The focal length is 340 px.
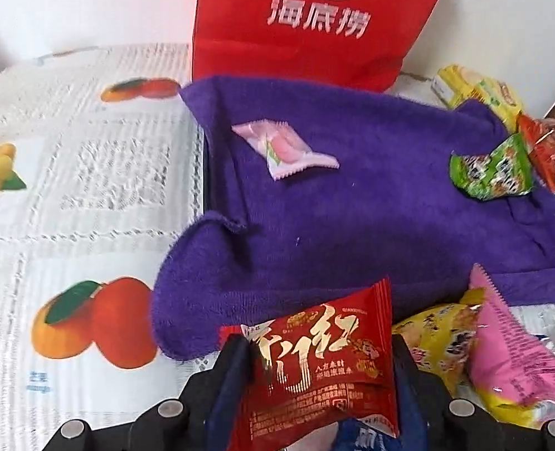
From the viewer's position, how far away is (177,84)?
321 millimetres

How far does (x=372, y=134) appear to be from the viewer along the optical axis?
1.021 feet

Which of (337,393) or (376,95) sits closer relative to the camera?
(337,393)

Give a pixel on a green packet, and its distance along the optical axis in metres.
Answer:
(490, 169), 0.265 metres

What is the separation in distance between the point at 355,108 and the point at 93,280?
25.9 cm

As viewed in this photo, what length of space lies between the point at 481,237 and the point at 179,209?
245 mm

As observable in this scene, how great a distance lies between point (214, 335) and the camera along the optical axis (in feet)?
0.531

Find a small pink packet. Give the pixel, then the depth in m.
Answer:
(284, 146), 0.235 m

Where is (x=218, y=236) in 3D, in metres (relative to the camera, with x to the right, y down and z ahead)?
(-0.030, 0.005, 0.174)

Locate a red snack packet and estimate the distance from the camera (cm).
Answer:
(320,376), 9.8 cm

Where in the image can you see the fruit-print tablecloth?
(14,214)

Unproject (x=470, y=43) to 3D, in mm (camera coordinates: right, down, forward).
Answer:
(286, -292, 415)

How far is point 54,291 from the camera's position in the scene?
17.2cm

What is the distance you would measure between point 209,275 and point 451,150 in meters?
0.297

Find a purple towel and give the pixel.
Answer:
(365, 214)

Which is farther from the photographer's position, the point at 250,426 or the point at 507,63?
the point at 507,63

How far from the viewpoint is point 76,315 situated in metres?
0.167

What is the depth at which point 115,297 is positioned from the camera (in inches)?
6.99

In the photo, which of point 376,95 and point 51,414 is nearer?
point 51,414

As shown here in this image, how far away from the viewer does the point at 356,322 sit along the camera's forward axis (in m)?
0.108

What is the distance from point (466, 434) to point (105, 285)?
0.189m

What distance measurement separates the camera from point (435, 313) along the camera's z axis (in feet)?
0.522
